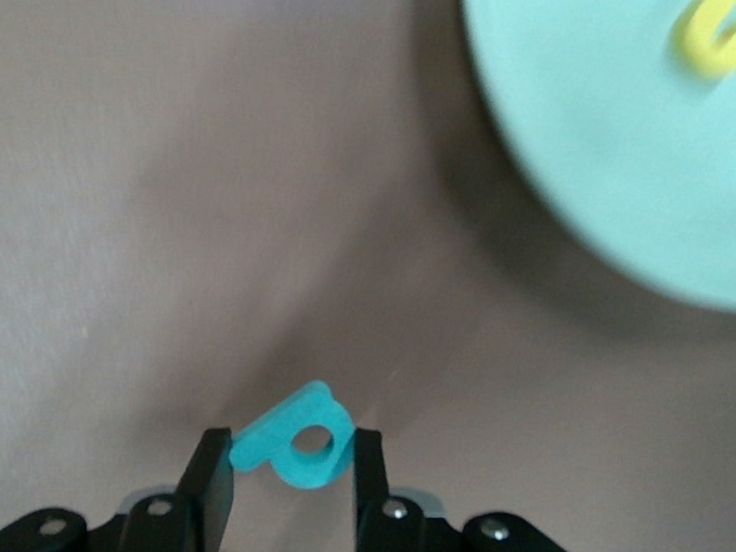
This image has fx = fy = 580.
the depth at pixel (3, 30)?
About 14.8 centimeters.
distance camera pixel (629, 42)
About 18.1 centimeters.
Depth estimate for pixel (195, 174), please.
About 16.4 centimeters.
